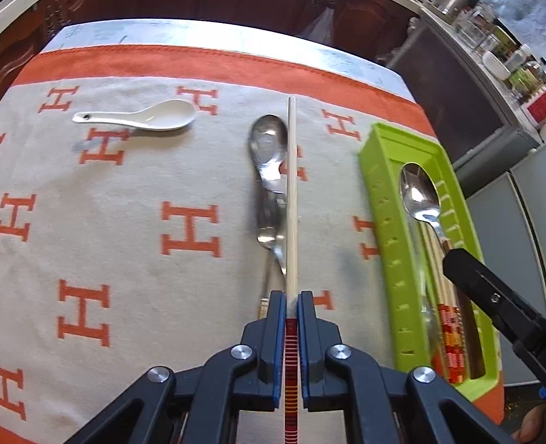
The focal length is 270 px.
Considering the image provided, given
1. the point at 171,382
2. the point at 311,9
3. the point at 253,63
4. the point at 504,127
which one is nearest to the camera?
the point at 171,382

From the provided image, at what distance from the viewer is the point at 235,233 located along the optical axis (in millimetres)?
216

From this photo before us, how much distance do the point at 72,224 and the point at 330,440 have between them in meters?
0.267

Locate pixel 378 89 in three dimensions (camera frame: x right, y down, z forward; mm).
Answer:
(168, -217, 382)

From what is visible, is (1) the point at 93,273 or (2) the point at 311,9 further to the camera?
(2) the point at 311,9

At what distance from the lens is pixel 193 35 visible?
326mm

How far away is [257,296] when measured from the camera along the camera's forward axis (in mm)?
200

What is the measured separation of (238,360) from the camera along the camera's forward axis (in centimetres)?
7.6

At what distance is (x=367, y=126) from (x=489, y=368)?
33.0 centimetres

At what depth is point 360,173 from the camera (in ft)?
0.939

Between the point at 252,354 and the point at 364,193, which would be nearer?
the point at 252,354

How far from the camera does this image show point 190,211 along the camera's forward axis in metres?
0.213

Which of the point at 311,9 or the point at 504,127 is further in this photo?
the point at 311,9

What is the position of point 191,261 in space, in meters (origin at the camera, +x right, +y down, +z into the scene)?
(-0.062, 0.029, 0.197)

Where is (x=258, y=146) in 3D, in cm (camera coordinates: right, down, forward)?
(-1.4, -7.3, 25.8)

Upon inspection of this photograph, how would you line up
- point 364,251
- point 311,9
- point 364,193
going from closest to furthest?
point 364,251 < point 364,193 < point 311,9

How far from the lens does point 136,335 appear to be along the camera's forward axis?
162 millimetres

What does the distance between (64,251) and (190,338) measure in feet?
0.397

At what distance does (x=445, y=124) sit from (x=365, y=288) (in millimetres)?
735

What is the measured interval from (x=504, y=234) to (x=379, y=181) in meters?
0.547

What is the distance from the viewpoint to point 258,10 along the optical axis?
734mm

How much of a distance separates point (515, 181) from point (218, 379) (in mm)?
765

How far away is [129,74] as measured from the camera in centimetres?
25.7
